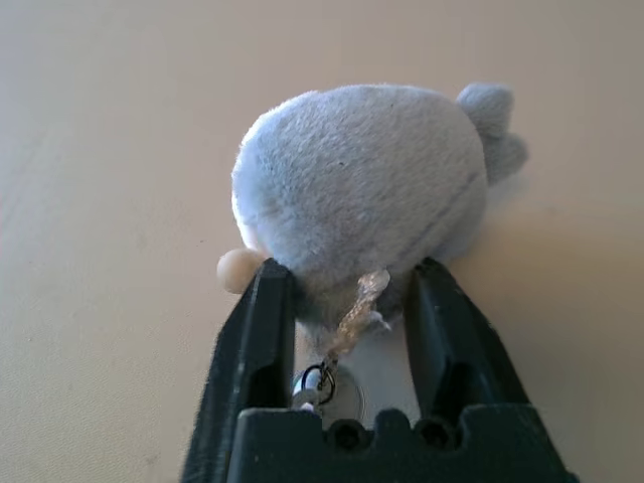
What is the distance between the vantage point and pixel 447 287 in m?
0.096

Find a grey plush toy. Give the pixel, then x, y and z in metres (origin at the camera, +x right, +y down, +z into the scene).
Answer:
(357, 182), at (0.011, -0.015, 0.102)

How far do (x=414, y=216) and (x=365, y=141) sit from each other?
0.023 m

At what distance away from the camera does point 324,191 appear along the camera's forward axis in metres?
0.103

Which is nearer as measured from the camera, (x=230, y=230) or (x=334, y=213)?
(x=334, y=213)

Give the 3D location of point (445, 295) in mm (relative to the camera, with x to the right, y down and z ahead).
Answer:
(30, 13, 92)

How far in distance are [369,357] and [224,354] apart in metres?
0.072

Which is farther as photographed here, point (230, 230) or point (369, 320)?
point (230, 230)

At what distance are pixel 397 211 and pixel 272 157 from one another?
37 millimetres

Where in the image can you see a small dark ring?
(318, 379)

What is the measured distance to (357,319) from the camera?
4.05 inches

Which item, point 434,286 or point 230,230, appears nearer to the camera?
point 434,286

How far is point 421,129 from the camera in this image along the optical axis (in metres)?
0.105

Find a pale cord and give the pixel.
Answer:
[359, 314]

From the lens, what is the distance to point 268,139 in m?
0.109

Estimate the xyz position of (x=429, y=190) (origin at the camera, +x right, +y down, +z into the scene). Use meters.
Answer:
(0.030, -0.013, 0.104)

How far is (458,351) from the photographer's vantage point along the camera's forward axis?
0.076 m

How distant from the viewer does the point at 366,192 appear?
0.102 metres

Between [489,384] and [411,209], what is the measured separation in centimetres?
4.8

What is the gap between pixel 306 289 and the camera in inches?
4.19
